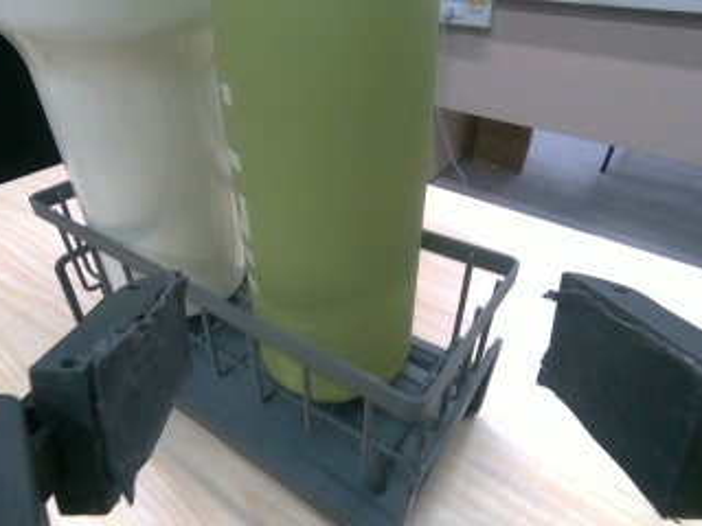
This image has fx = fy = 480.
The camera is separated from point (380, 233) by 15.4 centimetres.
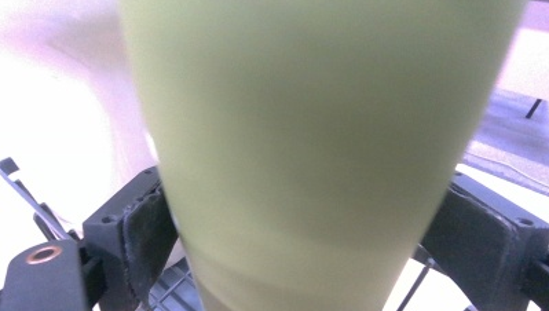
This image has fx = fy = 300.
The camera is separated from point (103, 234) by 6.1 centimetres.
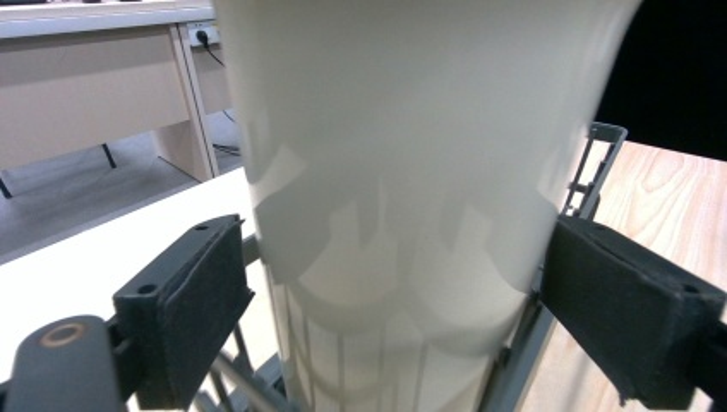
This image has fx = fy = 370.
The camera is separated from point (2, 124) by 112.4 centimetres.
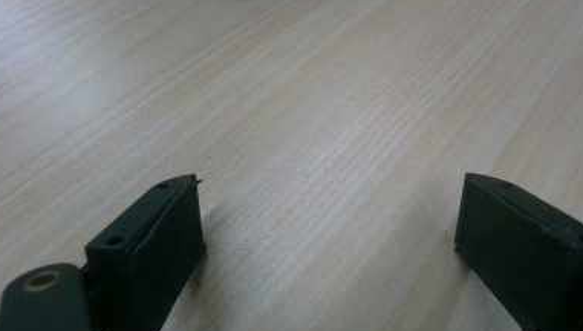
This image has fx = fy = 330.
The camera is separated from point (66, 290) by 5.4 centimetres.
